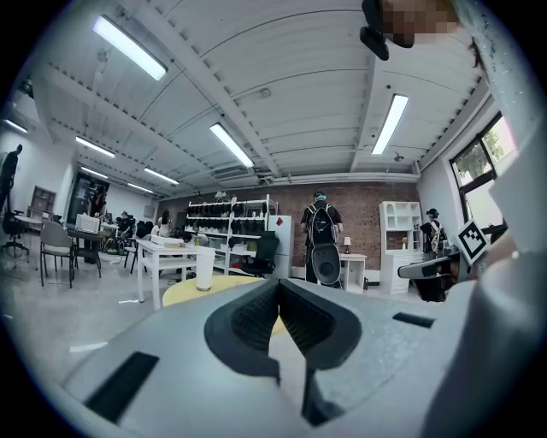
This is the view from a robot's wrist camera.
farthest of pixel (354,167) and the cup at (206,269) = pixel (354,167)
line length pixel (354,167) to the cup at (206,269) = 336 centimetres
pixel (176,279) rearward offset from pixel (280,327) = 162 centimetres
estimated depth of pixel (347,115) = 154 centimetres
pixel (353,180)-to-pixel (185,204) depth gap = 163 centimetres
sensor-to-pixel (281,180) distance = 324 centimetres
